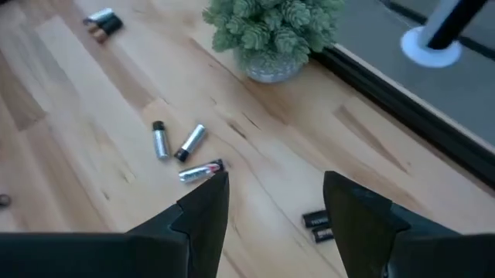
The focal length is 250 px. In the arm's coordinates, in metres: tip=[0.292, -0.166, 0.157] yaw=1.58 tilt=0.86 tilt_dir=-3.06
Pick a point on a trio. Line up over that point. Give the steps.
Trio: at (182, 151)
Spot straight below the gripper: (275, 234)
Gap right in the picture ≈ -0.102 m
Gap up in the picture ≈ 0.088 m
Picture right, in the arm's axes = (cos(yaw), sin(yaw)) = (cos(1.58), sin(1.58)) = (-0.009, 1.000)
Picture up, in the arm's axes = (-sin(yaw), cos(yaw)) = (-1.000, -0.009)
Move = gap right · picture right + gap up · picture up = -0.102 · (-0.009, 1.000) + 0.088 · (-1.000, -0.009) = (-0.087, -0.103) m
Goal = tip + move = (0.292, -0.166) + (-0.087, -0.103) = (0.205, -0.269) m
Distance to move = √((-0.087)² + (-0.103)²) = 0.135 m
Lined up before the move (within 0.02 m)? 0.135 ≥ 0.02, so no
